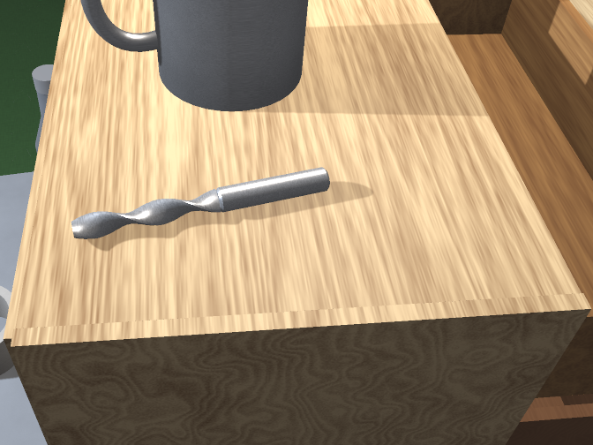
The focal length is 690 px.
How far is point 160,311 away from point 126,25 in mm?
223

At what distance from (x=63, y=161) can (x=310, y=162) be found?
123 millimetres

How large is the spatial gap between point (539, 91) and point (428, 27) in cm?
17.4

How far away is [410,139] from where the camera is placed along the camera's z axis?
36.9 centimetres

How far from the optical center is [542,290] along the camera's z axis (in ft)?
0.998

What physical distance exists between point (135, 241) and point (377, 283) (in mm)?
108

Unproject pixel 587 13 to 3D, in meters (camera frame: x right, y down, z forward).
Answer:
(0.214, -0.154, 0.519)

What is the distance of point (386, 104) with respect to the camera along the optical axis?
38.9cm

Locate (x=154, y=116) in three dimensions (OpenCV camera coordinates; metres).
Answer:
(-0.076, -0.057, 0.369)

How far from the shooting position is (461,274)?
12.10 inches

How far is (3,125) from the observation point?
77.46 inches

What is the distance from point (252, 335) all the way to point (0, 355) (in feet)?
1.695

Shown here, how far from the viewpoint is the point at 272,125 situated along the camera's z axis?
0.370m

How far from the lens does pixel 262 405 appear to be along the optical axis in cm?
32.3

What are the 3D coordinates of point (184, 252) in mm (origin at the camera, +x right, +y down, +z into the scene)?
(-49, 13, 304)

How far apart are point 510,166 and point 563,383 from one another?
0.121 m

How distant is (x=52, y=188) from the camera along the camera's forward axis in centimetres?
32.6

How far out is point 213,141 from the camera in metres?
0.357
